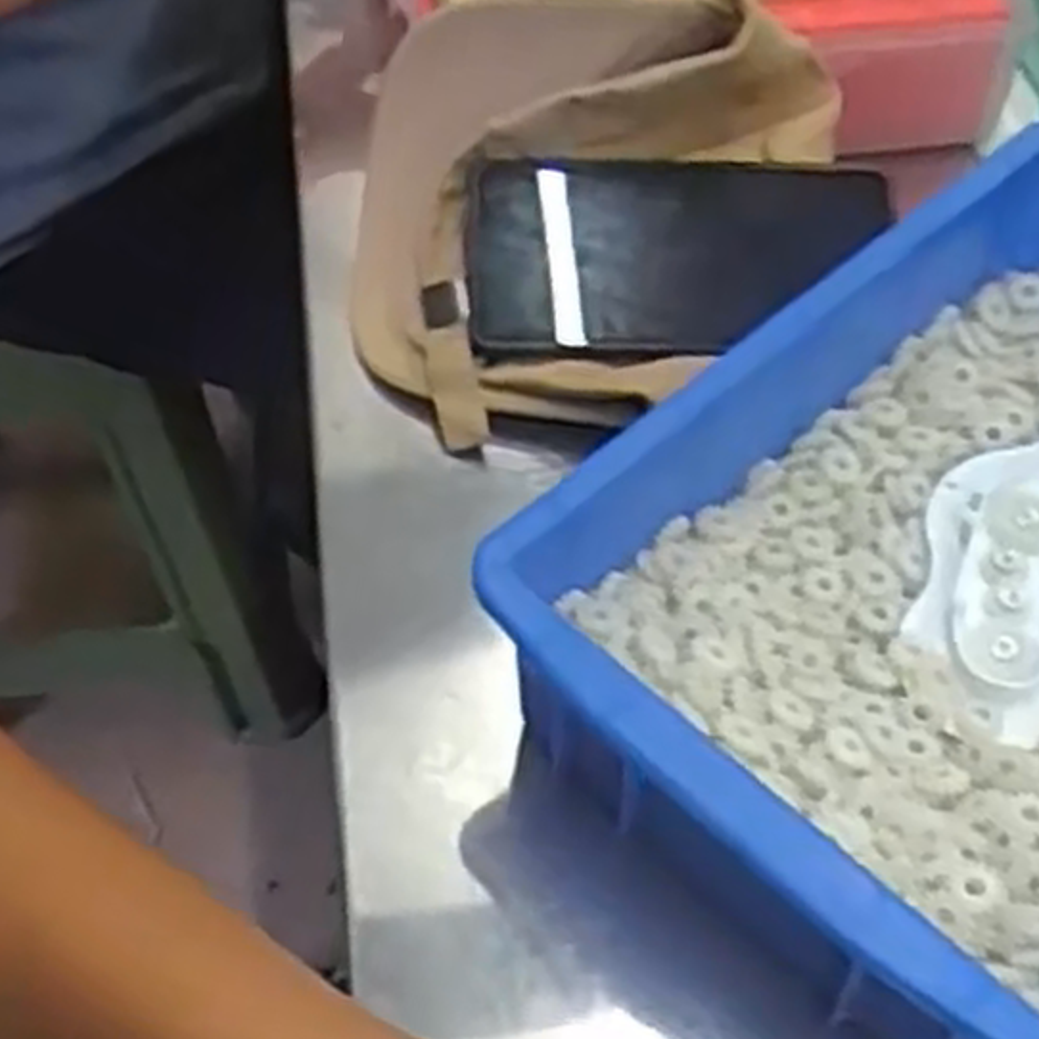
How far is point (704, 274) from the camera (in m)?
0.551
